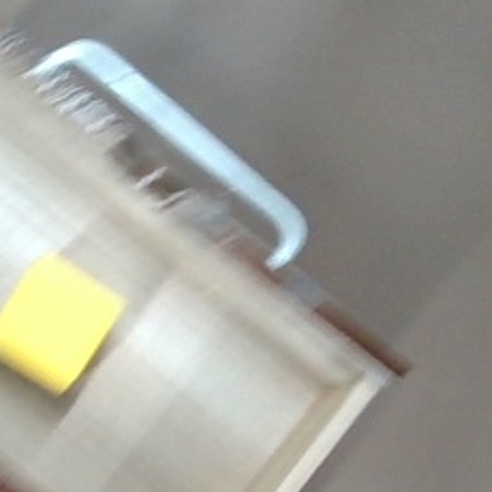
What would you say the width of the yellow block located at (60, 313) is?
Approx. 55 mm
Guess how far the yellow block located at (60, 313) is from the lens.
Approx. 452 mm
